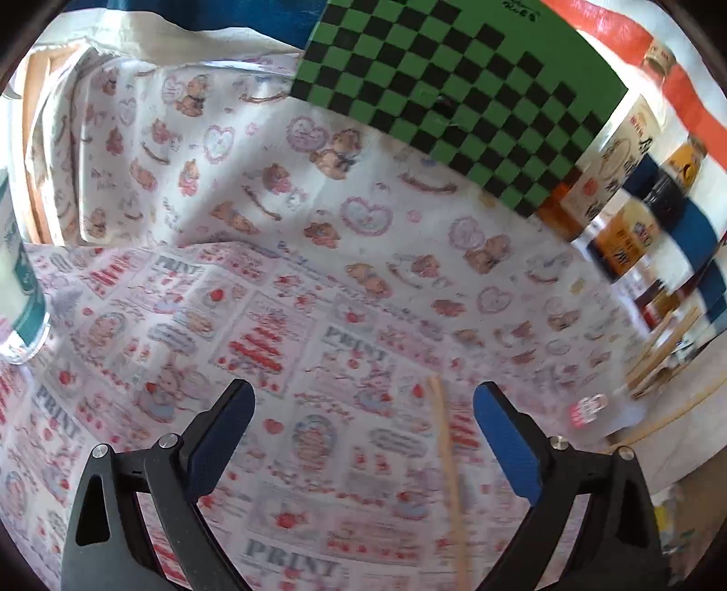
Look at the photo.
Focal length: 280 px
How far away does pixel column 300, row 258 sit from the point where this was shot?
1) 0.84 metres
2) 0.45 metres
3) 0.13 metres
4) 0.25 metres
4)
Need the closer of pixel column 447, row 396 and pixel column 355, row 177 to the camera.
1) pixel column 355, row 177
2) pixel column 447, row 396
1)
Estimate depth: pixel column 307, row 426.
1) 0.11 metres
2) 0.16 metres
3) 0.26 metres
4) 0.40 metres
2)
